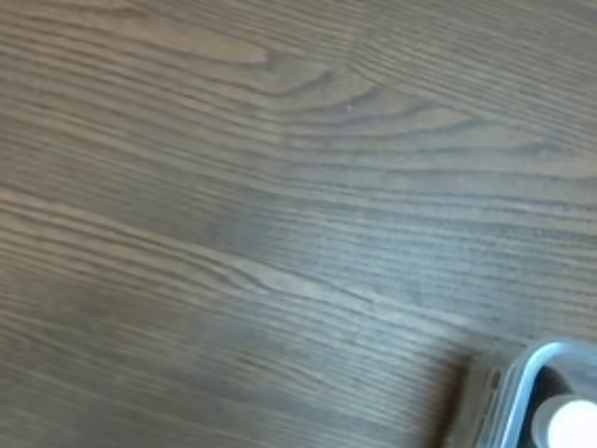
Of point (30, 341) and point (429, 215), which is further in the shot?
point (429, 215)

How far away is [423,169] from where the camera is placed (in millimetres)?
411

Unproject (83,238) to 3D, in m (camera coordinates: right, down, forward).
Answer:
(-0.122, 0.009, 0.391)

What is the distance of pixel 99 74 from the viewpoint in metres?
0.404

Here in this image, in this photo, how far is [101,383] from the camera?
15.01 inches

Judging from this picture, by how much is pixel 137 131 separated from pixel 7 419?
17.7 centimetres

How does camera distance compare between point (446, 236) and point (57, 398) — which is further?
point (446, 236)

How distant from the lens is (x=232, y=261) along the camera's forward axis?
1.297ft

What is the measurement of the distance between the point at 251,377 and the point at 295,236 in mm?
85

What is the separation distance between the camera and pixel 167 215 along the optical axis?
396mm

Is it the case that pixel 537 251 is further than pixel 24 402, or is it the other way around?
pixel 537 251

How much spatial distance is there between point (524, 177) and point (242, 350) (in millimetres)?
199

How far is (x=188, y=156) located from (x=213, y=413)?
0.485 feet

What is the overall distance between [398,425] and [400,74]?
209mm

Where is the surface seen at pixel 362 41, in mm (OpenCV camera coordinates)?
(39, -109, 418)

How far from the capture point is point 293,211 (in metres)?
0.402

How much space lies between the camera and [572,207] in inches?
16.33

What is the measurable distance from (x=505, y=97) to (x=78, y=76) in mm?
254

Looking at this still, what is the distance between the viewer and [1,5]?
15.95 inches

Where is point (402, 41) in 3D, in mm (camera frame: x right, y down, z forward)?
(63, -110, 420)

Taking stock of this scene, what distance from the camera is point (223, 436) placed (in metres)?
0.382
